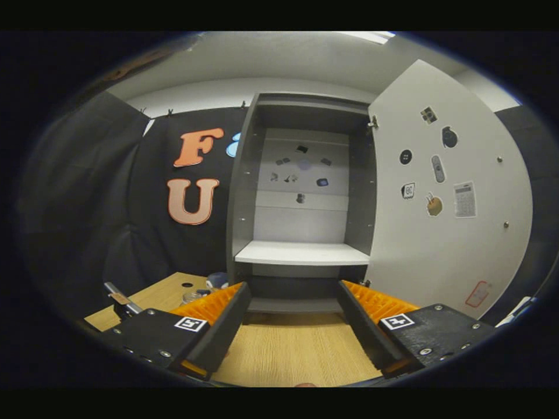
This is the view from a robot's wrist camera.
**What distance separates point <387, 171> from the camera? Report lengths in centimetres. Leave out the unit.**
39.8

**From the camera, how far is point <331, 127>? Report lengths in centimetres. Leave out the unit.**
71.0

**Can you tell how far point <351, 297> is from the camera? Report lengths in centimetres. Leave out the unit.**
10.3

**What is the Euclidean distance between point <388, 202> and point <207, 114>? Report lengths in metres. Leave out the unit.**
1.164

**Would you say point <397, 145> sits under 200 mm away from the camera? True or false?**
False.

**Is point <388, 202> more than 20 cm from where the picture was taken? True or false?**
True.

